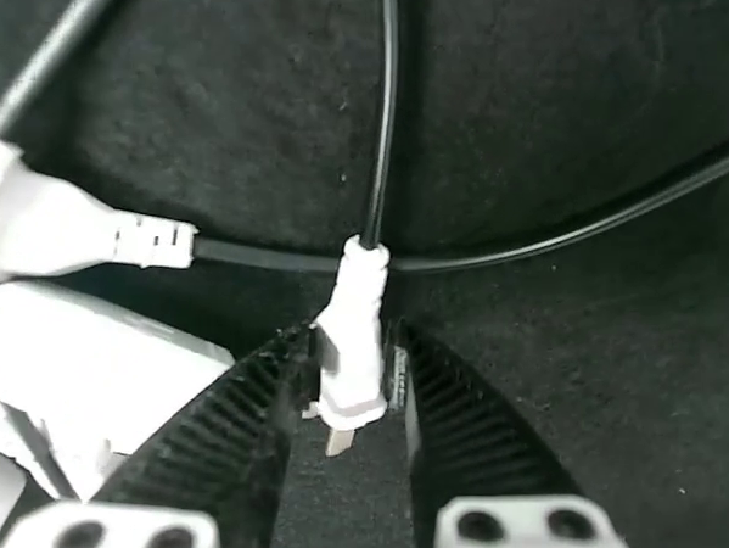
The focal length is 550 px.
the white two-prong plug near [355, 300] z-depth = 114 millimetres
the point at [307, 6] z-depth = 95 millimetres
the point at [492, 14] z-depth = 95 millimetres
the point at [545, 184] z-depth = 111 millimetres
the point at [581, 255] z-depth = 119 millimetres
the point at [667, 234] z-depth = 116 millimetres
